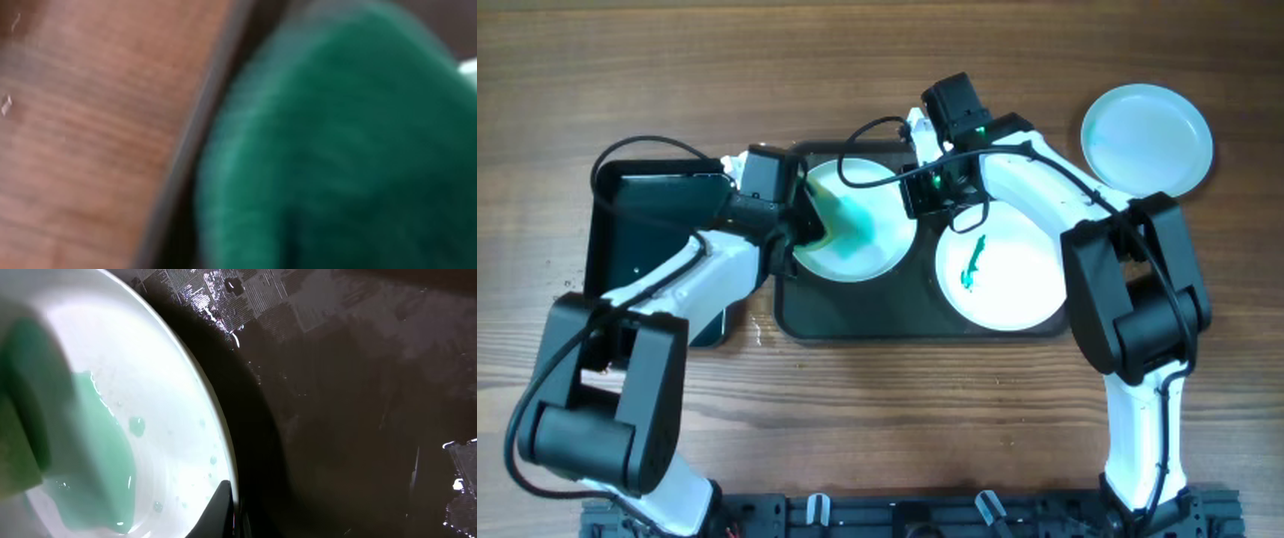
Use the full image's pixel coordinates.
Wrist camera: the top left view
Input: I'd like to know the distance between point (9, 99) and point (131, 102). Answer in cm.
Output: 2.4 centimeters
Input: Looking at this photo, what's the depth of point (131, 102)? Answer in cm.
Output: 11.8 centimeters
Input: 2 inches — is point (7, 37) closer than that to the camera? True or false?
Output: false
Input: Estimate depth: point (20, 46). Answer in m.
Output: 0.114 meters
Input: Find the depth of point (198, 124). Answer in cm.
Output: 12.1 centimeters
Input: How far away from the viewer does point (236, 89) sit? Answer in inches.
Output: 4.8 inches
